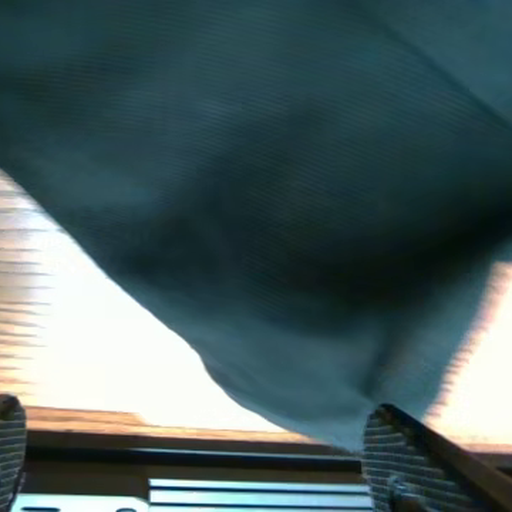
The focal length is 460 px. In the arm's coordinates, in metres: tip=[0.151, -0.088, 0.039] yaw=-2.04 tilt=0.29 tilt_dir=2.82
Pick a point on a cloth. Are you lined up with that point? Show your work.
Cloth: at (296, 157)
Going straight down, the gripper lands at: (188, 285)
Error right in the image ≈ 0.026 m
Error up in the image ≈ 0.032 m
Image right, in the arm's axes = (cos(yaw), sin(yaw)) = (cos(-2.04), sin(-2.04)) = (-0.452, -0.892)
Image up, in the arm's axes = (-sin(yaw), cos(yaw)) = (0.892, -0.452)
Move = error right * image right + error up * image up = 0.026 * (-0.452, -0.892) + 0.032 * (0.892, -0.452) = (0.017, -0.038) m
New position = tip + move = (0.151, -0.088) + (0.017, -0.038) = (0.168, -0.126) m
Length of the move = sqrt(0.017^2 + (-0.038)^2) = 0.042 m
Lined up (within 0.02 m)? 0.042 >= 0.02, so no
